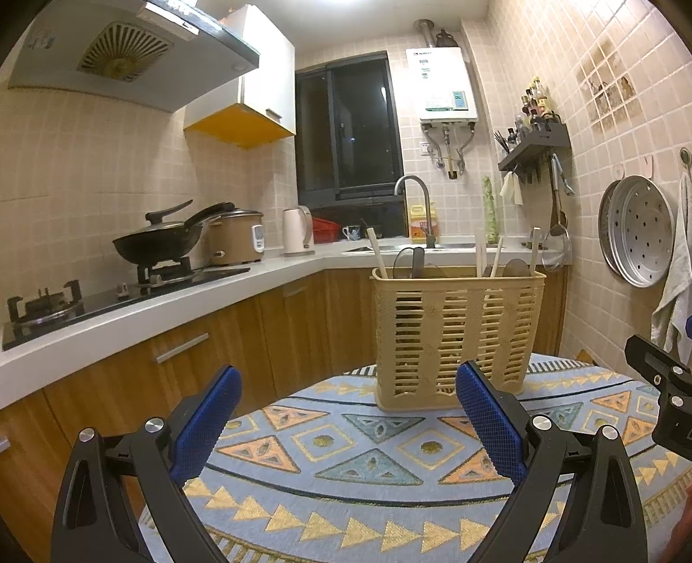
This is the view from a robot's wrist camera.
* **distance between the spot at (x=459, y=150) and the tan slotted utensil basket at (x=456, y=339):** 1470mm
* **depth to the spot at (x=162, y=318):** 406mm
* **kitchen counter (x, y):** (x=170, y=303)
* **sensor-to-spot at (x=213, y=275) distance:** 690mm
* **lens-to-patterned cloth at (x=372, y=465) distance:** 196mm
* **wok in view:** yes
